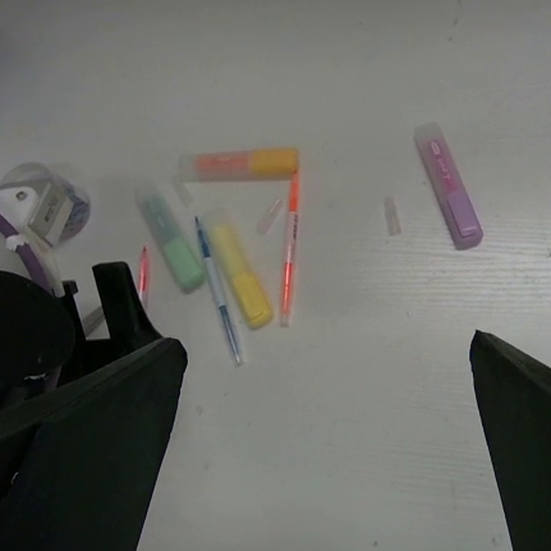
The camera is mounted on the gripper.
If the wrist camera were rolled a full turn about its viewing axis before the shot, which side of the pink marker at (448, 203) would the orange marker at (239, 162) appear on, left or right?
=> Left
With the camera turning leftward, would whatever is at the centre of the current view leave the shot later or earlier than the pink marker at (448, 203)?
=> Later
